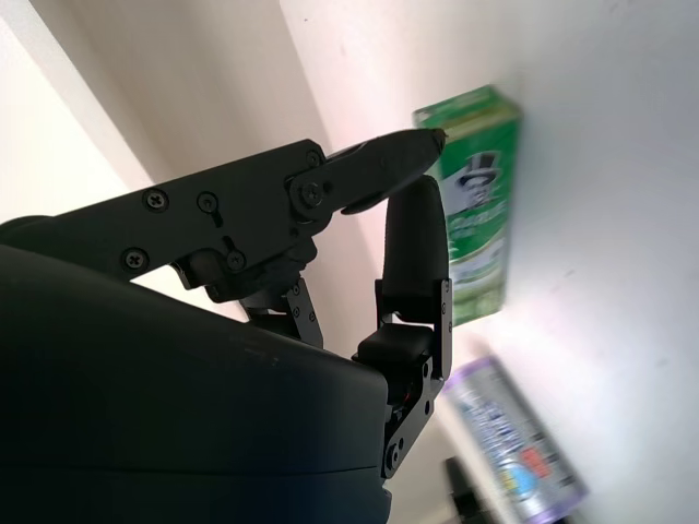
Operator: ok so the green box at [475, 235] and the lilac packet at [514, 448], which one is further away from the camera in this shot
Robot: The lilac packet
Operator: The surface at [352, 50] and the surface at [286, 22]: how much farther off is the second one? No need to be exact.
Robot: 17 centimeters
Operator: Compute the depth of the surface at [498, 179] in camera coordinates. No need to be exact.
Robot: 19 centimeters
Operator: Is the surface at [665, 418] further away from the camera than the surface at [201, 92]? (Y/N)
Robot: N
Operator: Depth of the surface at [647, 487] from the viewer? No need to be exact.
Robot: 20 centimeters
Operator: Estimate the real-world distance between the green box at [475, 235] and the lilac packet at [514, 448]. No need to be exact.
Robot: 17 centimeters
